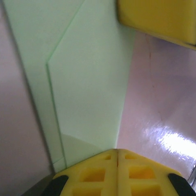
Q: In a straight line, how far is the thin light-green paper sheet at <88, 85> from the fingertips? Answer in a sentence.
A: Measured from the fingertips, the thin light-green paper sheet at <88, 85> is 4.6 cm away.
